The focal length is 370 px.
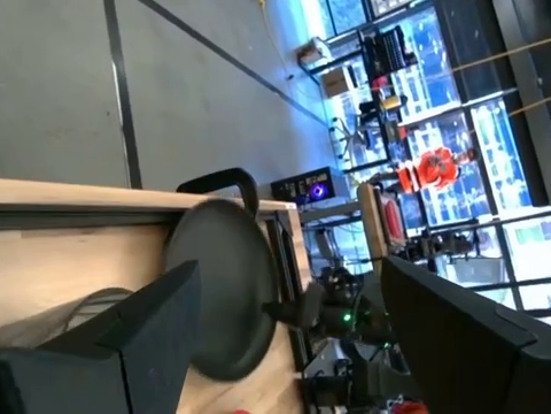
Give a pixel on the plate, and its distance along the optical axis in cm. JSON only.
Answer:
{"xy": [225, 282], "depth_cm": 58.6}

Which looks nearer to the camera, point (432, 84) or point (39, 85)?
point (39, 85)

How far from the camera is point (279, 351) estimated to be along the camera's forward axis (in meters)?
0.695

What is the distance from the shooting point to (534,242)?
432.3cm

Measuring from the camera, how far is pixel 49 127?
130.9 centimetres

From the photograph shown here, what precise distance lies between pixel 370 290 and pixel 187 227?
0.270 m

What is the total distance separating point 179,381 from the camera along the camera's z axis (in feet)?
0.277

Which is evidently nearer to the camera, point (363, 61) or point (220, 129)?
point (220, 129)

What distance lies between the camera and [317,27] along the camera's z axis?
4949mm

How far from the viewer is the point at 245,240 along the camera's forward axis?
0.661 m

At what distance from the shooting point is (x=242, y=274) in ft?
2.097

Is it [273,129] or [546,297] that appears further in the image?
[546,297]

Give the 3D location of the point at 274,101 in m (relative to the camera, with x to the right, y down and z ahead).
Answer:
(-0.011, -0.988, 3.518)

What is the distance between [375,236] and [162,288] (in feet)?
6.384

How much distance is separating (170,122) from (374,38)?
3242 millimetres

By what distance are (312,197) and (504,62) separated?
3122 millimetres

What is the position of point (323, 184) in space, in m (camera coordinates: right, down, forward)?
(0.352, -0.167, 2.822)

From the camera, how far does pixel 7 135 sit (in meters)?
1.160
